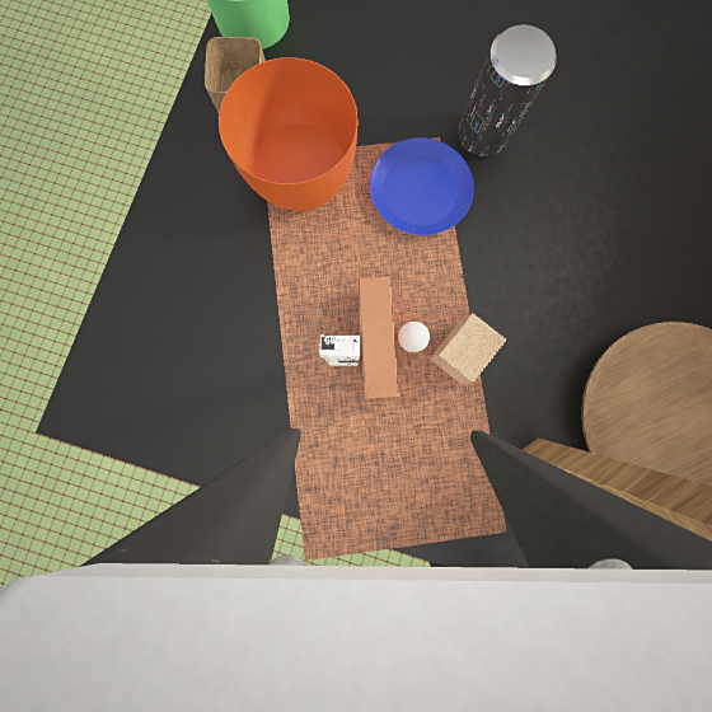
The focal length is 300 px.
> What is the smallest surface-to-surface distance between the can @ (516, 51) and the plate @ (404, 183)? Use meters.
0.019
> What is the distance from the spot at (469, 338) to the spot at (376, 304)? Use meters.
0.120
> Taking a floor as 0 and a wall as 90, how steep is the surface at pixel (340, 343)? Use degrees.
0
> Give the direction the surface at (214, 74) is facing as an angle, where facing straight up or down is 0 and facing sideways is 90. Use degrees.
90
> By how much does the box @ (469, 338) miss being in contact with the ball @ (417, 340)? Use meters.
0.016
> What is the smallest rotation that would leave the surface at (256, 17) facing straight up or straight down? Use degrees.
88
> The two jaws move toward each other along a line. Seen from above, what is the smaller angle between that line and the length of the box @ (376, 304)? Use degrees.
86
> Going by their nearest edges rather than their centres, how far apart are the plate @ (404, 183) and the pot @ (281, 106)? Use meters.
0.031
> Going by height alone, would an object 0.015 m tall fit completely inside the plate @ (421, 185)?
nope
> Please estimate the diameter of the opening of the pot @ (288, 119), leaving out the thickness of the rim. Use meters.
0.160
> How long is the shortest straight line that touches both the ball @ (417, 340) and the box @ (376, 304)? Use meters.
0.010
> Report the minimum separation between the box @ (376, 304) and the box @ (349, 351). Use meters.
0.006
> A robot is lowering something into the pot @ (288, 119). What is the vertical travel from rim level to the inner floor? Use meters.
0.075
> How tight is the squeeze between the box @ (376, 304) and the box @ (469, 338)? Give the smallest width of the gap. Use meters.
0.053
